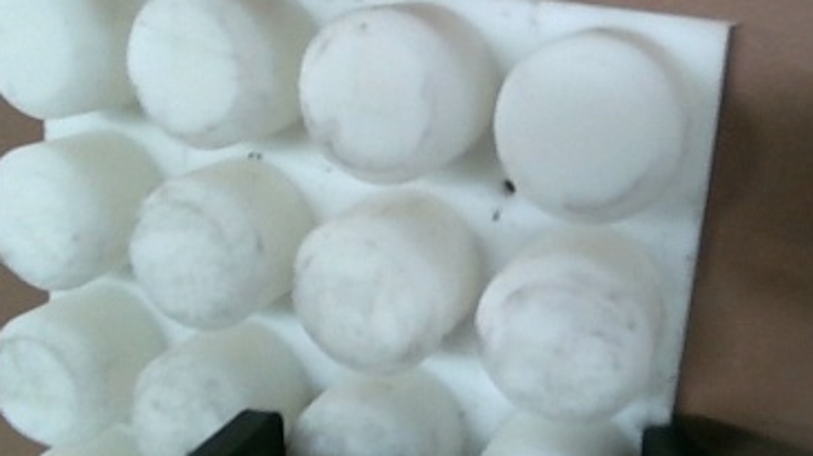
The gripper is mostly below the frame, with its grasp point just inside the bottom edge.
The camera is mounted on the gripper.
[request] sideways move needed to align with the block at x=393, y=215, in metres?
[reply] left: 0.011 m
